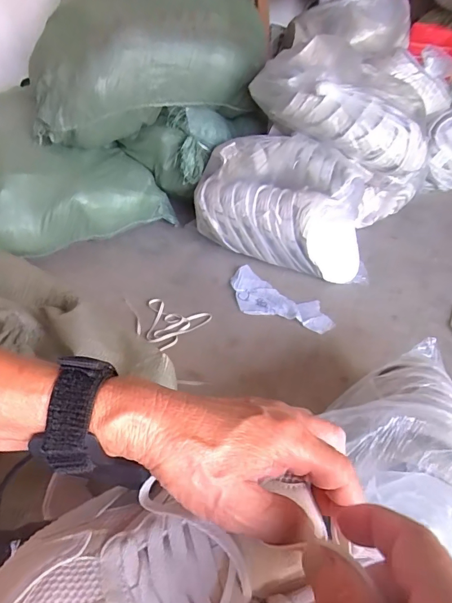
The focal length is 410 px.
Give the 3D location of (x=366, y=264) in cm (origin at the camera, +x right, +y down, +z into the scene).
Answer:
(36.2, -9.5, 104.8)

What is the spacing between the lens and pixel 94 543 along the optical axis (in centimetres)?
22.1

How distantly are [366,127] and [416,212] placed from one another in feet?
1.424

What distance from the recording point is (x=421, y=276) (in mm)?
1015

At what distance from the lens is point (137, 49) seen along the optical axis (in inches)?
44.09

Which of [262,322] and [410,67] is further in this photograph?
[410,67]

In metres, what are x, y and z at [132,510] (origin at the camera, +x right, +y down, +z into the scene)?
(-0.055, 0.122, 0.239)

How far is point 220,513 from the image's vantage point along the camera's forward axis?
18.9cm

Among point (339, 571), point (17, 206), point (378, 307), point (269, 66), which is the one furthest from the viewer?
point (17, 206)

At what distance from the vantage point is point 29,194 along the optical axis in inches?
45.30

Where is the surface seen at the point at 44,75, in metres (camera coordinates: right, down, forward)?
(-0.524, -0.653, 1.178)

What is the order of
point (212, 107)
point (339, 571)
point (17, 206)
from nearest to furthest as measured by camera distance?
point (339, 571)
point (17, 206)
point (212, 107)

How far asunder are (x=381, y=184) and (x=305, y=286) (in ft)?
1.168

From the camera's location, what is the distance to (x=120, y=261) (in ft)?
4.049

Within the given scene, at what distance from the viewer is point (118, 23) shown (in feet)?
4.139

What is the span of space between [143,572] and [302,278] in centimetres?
90.1

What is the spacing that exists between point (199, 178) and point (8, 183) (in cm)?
53.8

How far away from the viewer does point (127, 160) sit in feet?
4.489

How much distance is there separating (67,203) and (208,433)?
1.109 meters

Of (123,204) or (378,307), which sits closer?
(378,307)

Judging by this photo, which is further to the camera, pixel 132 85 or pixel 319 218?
pixel 132 85

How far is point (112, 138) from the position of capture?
4.471 ft

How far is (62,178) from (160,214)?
0.304m
